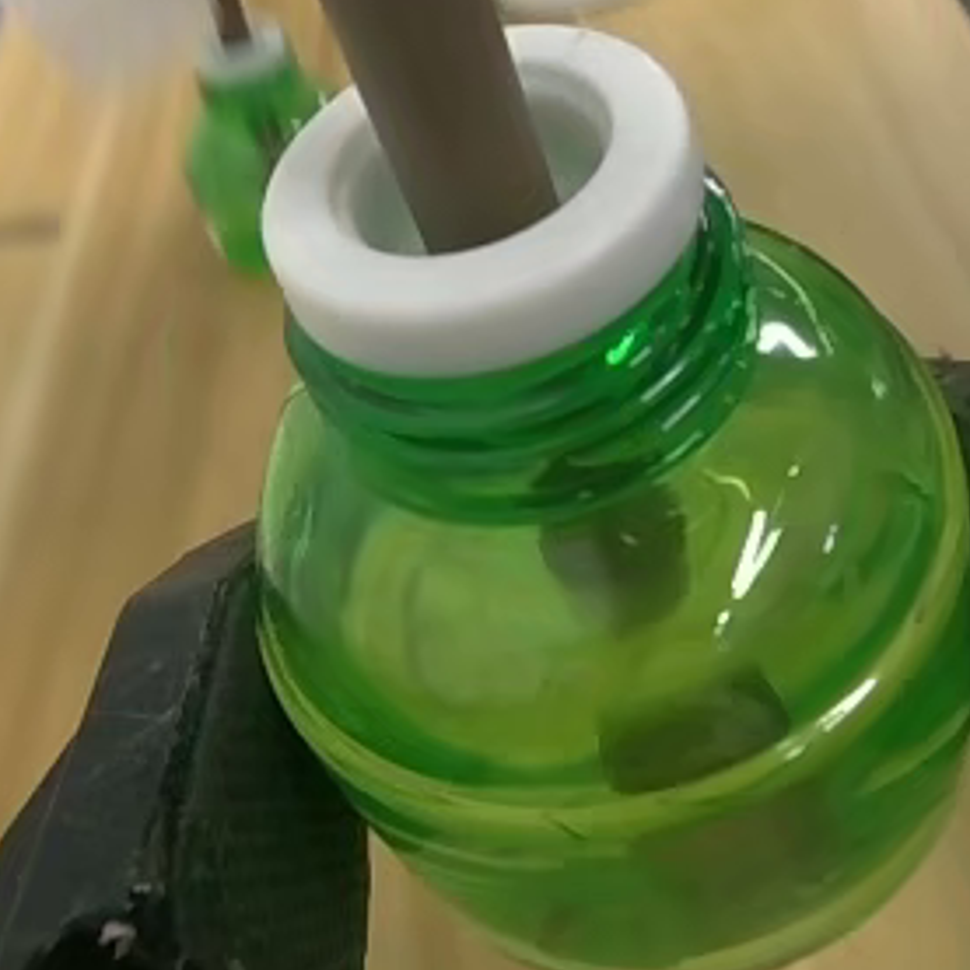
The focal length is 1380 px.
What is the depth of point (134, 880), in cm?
6.4
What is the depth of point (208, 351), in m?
0.307
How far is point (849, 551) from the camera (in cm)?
7.6
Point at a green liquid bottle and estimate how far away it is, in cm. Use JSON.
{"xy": [253, 85], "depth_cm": 31.0}
